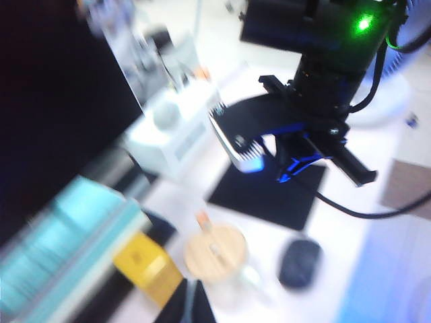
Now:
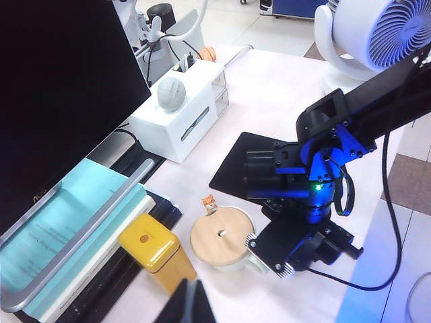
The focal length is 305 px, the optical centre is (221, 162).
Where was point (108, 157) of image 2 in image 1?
[101, 173]
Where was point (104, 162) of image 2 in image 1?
[98, 178]
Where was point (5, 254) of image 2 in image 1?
[3, 275]
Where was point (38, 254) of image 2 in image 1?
[31, 274]
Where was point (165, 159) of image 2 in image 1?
[160, 176]
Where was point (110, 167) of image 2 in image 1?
[104, 182]
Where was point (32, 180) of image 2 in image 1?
[26, 200]
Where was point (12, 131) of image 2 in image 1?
[5, 154]
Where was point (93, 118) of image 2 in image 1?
[86, 138]
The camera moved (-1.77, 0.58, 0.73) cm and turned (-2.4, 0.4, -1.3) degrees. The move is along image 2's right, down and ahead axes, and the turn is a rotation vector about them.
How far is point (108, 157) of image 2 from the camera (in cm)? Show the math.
Match in image 1: (101, 173)
Lens distortion: small
Corrected for the turn = (101, 173) rotated by (2.4, -0.4, 1.3) degrees = (99, 157)
Disparity in x = 99 - 108 = -9 px, too small to triangulate
Depth by eye: about 76.2 cm
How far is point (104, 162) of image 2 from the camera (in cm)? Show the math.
Match in image 1: (98, 178)
Lens distortion: small
Corrected for the turn = (98, 178) rotated by (2.4, -0.4, 1.3) degrees = (95, 162)
Disparity in x = 95 - 104 = -9 px, too small to triangulate
Depth by eye: about 75.3 cm
